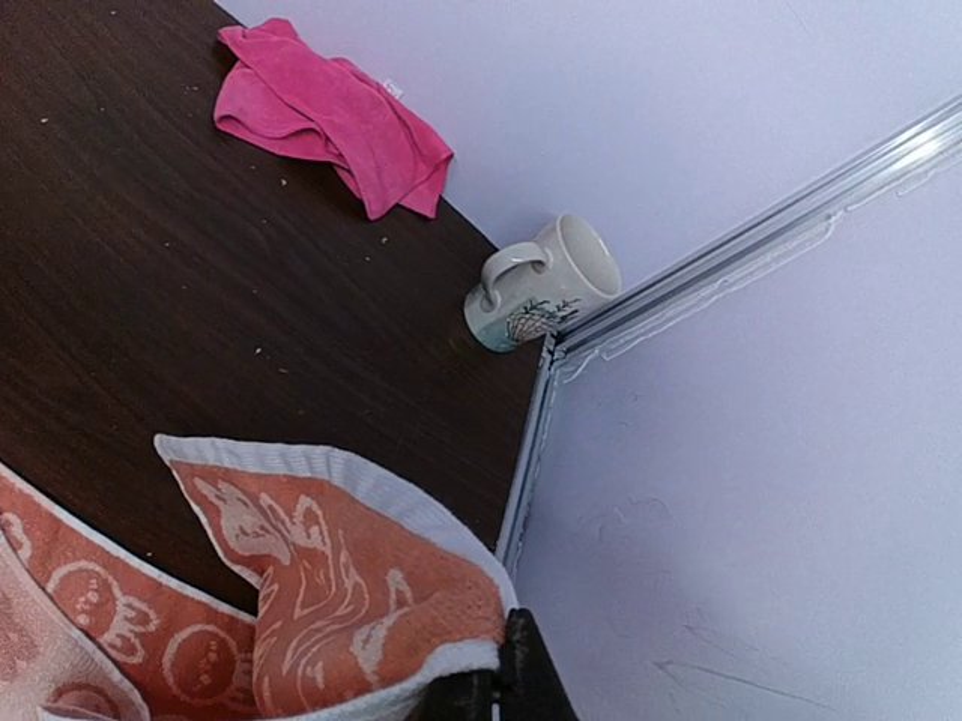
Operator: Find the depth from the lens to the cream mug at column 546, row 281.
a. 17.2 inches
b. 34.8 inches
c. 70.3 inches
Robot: a
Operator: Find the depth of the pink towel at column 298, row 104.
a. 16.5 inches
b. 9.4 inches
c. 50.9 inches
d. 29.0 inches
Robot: a
